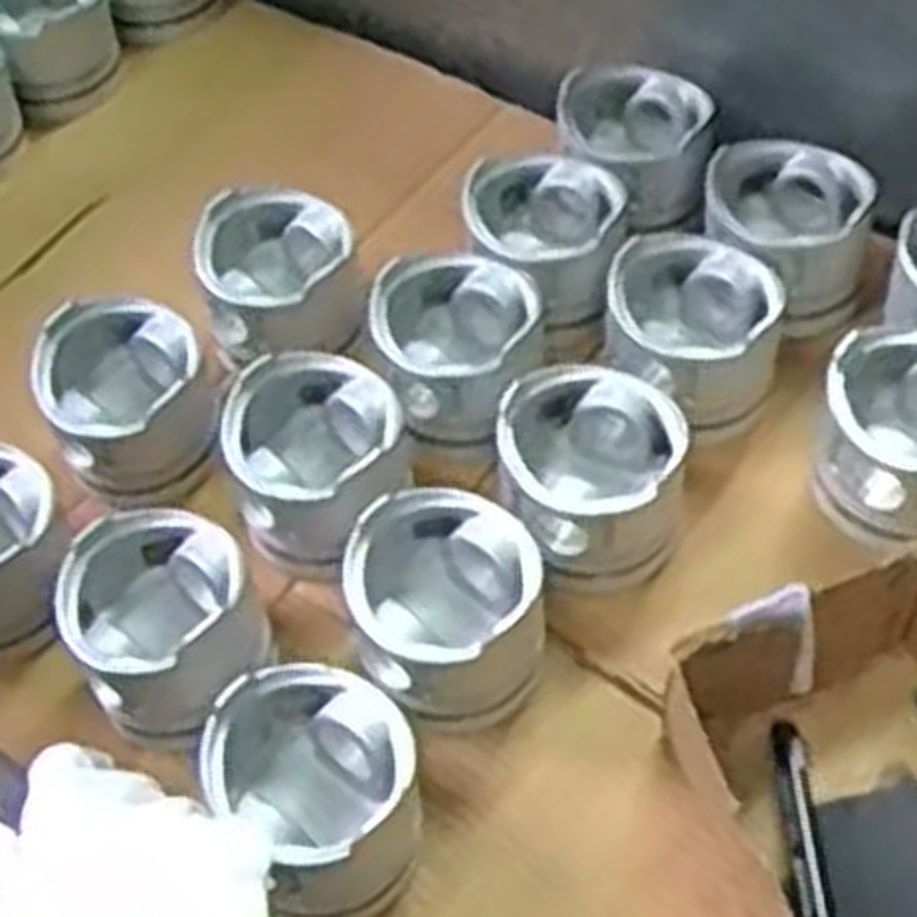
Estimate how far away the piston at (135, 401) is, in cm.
97.8
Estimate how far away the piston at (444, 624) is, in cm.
85.8
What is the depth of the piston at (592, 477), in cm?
90.5
